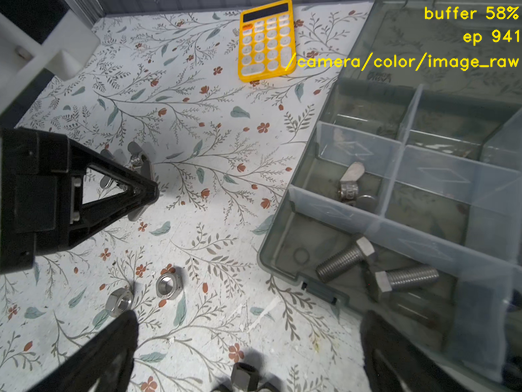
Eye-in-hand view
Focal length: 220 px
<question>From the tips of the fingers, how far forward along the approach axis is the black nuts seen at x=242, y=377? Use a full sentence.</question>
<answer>To be level with the black nuts seen at x=242, y=377, the gripper must still advance 1.4 inches.</answer>
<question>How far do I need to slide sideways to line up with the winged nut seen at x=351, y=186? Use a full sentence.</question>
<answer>Measured sideways from the fingers, the position of the winged nut seen at x=351, y=186 is 3.9 inches to the right.</answer>
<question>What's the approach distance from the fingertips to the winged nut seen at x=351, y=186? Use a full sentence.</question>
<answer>Looking down the gripper's axis, the fingertips are behind the winged nut seen at x=351, y=186 by 5.1 inches.</answer>
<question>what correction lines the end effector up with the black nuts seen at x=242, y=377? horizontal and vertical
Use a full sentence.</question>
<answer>Lining the jaws up with the black nuts seen at x=242, y=377 requires a translation of 0.2 inches to the left and 4.5 inches down.</answer>
